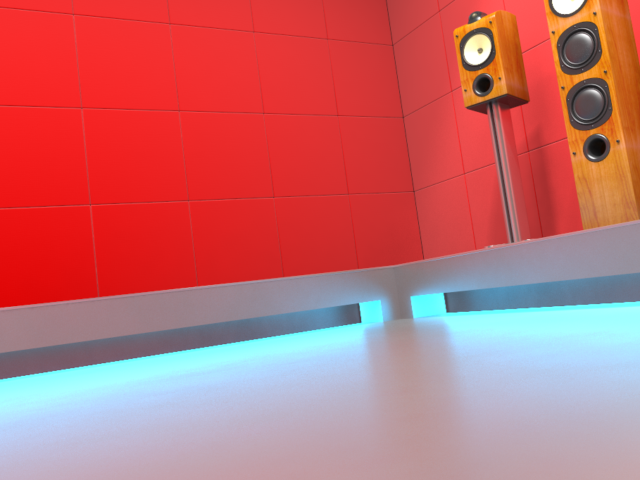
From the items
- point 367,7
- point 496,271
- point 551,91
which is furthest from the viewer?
point 367,7

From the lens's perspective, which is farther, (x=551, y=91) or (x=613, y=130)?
(x=551, y=91)

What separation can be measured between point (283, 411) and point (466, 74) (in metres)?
2.21

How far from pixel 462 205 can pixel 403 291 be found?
1.00 meters

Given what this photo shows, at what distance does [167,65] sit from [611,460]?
10.9ft

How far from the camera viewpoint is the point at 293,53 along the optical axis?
3794 mm

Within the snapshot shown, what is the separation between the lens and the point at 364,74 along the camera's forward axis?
4015 millimetres

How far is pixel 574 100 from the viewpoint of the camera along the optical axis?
226 centimetres

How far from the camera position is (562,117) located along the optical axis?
2985 millimetres

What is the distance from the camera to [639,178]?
2.15 m

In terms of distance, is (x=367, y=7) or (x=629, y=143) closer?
(x=629, y=143)

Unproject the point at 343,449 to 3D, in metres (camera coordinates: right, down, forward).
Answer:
(0.02, 0.20, 0.61)

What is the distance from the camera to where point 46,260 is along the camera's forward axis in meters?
3.00

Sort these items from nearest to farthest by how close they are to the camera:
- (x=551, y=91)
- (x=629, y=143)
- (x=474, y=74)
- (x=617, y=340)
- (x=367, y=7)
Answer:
(x=617, y=340) → (x=629, y=143) → (x=474, y=74) → (x=551, y=91) → (x=367, y=7)

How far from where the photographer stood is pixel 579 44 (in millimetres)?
2225

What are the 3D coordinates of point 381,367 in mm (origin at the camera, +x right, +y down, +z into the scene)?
(117, 245, 1199)

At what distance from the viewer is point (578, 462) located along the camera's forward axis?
1.55 ft

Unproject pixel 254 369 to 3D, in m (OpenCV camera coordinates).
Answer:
(-0.16, 0.31, 1.49)

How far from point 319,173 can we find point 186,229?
890mm

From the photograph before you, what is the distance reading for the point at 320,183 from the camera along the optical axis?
148 inches

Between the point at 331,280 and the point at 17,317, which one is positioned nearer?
the point at 17,317

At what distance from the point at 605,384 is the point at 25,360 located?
2.19 m

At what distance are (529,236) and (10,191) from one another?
2396mm
